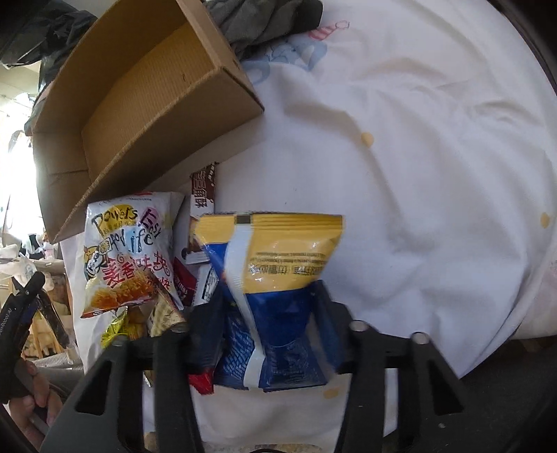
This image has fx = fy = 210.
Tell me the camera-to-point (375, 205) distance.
Point (375, 205) sits about 12.2 centimetres away.

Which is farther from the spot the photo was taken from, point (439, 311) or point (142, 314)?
Point (142, 314) is more distant.

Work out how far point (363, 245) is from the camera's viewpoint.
I'd say 12.3 centimetres.

